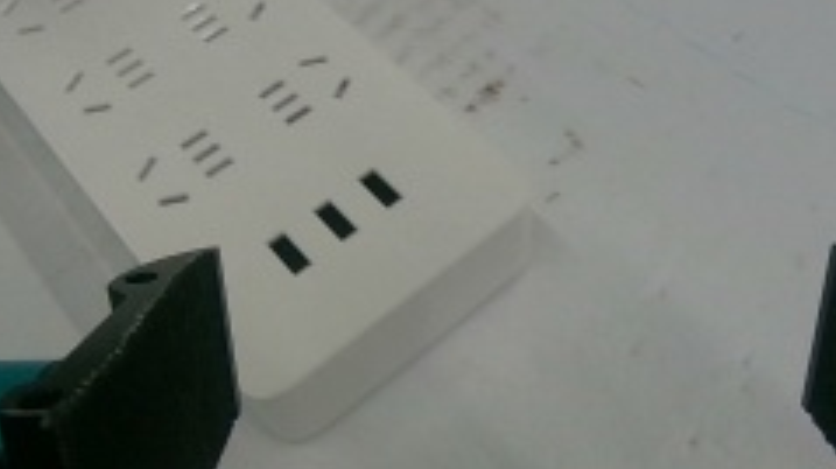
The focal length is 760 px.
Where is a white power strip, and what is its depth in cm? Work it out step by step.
Pixel: (243, 134)
Endpoints: (91, 205), (335, 17)
Apparent span = √((335 - 91)² + (205 - 17)²) = 308 px
Real span ≈ 8.5 cm
Distance = focal length × real span / apparent span = 760 × 8.5 / 308 = 21.0 cm
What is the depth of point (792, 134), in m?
0.226
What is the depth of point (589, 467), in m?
0.185
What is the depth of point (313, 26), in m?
0.216
